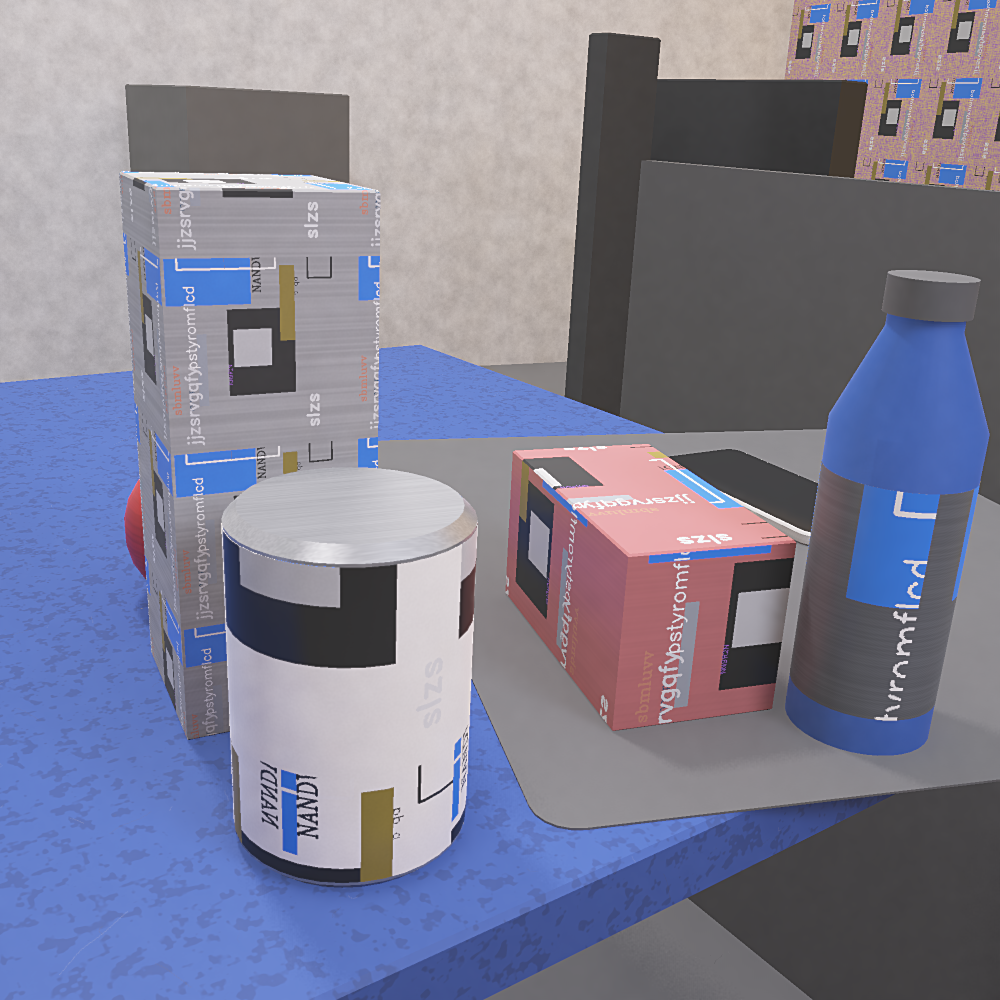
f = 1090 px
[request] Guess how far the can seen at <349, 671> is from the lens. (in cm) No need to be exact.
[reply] 30cm
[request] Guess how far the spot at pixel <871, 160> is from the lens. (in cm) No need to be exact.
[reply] 379cm
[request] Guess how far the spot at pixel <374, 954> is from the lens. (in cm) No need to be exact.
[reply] 30cm
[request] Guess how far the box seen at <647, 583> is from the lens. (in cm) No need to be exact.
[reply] 39cm
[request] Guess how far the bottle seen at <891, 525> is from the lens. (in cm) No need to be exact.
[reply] 38cm
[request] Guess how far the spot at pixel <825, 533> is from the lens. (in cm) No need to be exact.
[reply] 40cm
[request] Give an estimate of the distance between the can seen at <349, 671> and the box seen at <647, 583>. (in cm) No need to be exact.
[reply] 14cm
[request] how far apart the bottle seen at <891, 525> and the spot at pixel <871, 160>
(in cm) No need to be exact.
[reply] 380cm
